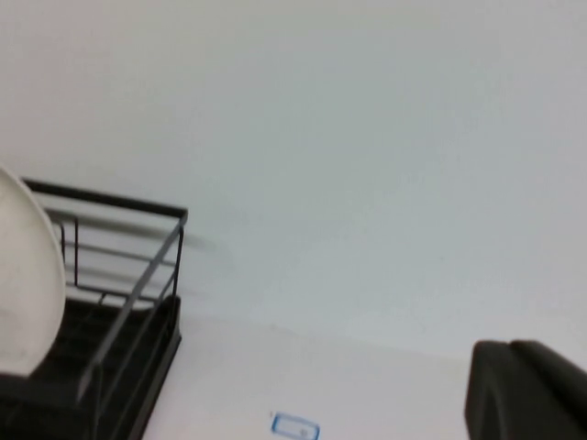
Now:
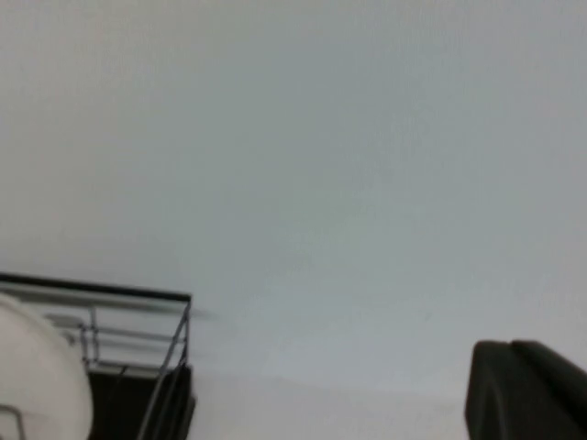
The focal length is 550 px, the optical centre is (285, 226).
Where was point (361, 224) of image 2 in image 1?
[381, 135]
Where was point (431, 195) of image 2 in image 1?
[460, 105]
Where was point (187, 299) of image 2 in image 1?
[180, 214]
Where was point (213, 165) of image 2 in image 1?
[221, 57]
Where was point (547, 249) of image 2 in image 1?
[581, 174]
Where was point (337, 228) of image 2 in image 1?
[355, 140]
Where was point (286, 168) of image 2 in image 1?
[303, 64]
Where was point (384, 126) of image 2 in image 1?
[415, 20]
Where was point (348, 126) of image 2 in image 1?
[375, 18]
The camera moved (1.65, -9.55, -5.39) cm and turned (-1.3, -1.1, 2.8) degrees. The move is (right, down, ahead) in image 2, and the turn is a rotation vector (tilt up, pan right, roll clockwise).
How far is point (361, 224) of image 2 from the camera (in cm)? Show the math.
In image 1: (381, 135)
Lens distortion: small
Without the rotation = (381, 135) rotated by (1.3, 1.1, -2.8) degrees = (387, 117)
Shift in y = 117 - 224 = -107 px
Pixels from centre = 117 - 226 = -109 px
Depth = (focal length * move down - pixels from centre * move ahead) / shift = (550 * (-9.55) - (-109) * (-5.39)) / (-107) = (-5252.5 - 587.51) / (-107) = -5840.01 / (-107) = 54.6 cm
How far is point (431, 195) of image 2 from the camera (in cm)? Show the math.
In image 1: (460, 105)
Lens distortion: small
Without the rotation = (460, 105) rotated by (1.3, 1.1, -2.8) degrees = (466, 82)
Shift in y = 82 - 195 = -113 px
Pixels from centre = 82 - 226 = -144 px
Depth = (focal length * move down - pixels from centre * move ahead) / shift = (550 * (-9.55) - (-144) * (-5.39)) / (-113) = (-5252.5 - 776.16) / (-113) = -6028.66 / (-113) = 53.4 cm
